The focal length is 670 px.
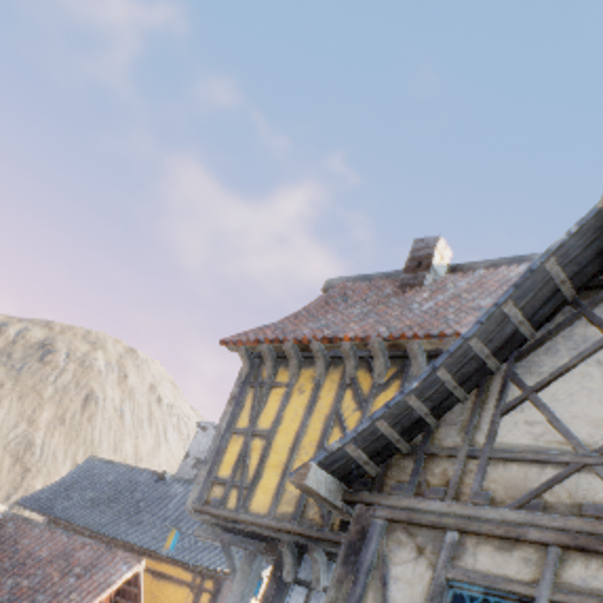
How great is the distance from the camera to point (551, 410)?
6566mm

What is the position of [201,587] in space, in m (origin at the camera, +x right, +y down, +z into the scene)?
(-2.78, 8.20, 18.10)

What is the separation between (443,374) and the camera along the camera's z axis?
22.5ft

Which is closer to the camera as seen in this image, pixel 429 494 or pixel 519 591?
pixel 519 591

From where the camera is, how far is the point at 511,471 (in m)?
6.40

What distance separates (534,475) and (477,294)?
554 centimetres

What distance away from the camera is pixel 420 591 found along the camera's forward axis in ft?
20.0

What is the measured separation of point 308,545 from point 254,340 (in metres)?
3.67

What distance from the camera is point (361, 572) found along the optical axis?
6474mm

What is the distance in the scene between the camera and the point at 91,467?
2447cm

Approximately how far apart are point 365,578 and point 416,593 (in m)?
0.52

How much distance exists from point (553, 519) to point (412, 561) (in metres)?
1.26

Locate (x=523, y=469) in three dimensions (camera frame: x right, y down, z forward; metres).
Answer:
(1.91, 1.54, 6.35)

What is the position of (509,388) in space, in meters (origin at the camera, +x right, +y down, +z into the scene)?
(1.91, 0.91, 6.95)

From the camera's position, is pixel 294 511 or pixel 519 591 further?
pixel 294 511

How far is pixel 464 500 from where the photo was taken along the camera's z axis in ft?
21.2

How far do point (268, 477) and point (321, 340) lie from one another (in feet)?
7.37

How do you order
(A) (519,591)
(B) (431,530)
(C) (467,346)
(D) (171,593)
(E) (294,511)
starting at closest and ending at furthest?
(A) (519,591) < (B) (431,530) < (C) (467,346) < (E) (294,511) < (D) (171,593)

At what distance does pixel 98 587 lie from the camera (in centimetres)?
1452

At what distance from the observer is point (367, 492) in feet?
23.1

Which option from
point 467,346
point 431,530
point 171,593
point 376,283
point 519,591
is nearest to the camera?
point 519,591

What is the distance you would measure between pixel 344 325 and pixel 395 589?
536 cm

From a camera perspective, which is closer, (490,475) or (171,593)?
(490,475)
